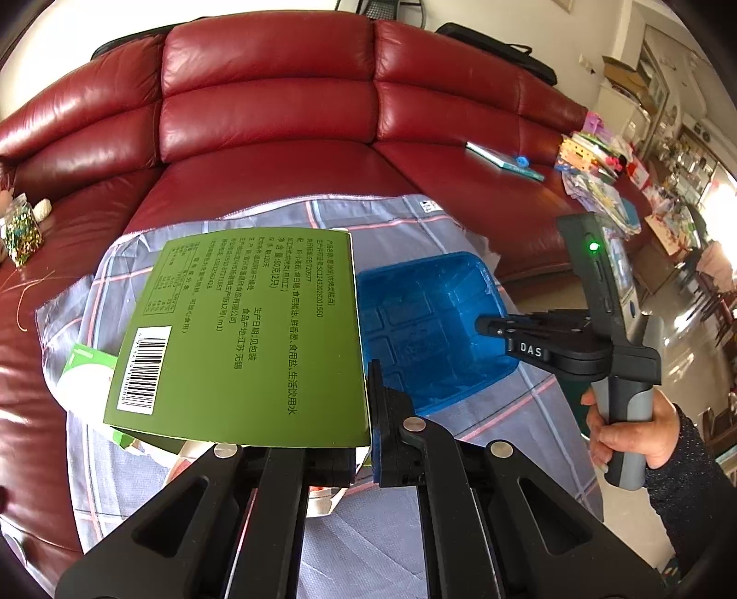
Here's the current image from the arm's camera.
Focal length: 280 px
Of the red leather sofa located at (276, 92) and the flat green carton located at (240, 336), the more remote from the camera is the red leather sofa.
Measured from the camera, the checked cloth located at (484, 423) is 256 mm away.
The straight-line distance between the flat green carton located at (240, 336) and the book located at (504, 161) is 1046 mm.
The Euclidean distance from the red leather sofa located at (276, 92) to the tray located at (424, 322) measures 830 mm.
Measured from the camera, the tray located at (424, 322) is 275 mm away.
